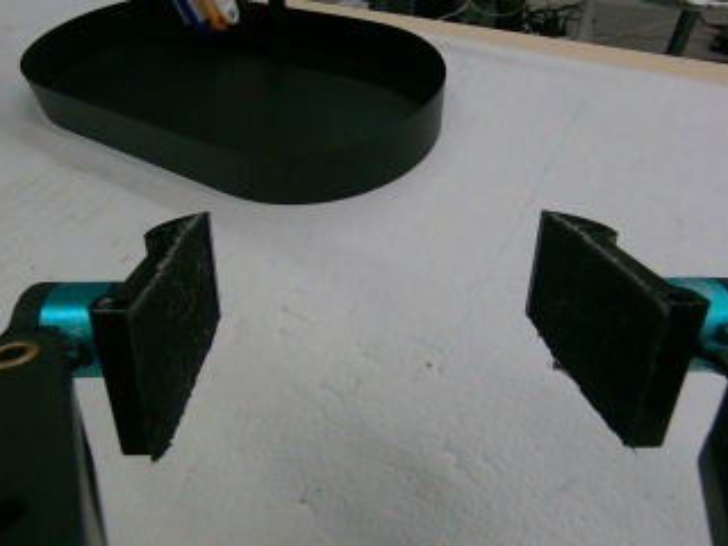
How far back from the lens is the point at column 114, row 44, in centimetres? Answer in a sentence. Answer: The depth is 38.1 centimetres.
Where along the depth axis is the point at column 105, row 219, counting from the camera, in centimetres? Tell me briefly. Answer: Approximately 24.1 centimetres.
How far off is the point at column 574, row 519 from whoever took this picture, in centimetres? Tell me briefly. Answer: 14.3 centimetres from the camera.
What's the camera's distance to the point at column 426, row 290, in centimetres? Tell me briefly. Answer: Looks like 20.2 centimetres.
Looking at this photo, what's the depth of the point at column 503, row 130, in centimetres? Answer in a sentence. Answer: Its depth is about 27.9 centimetres.
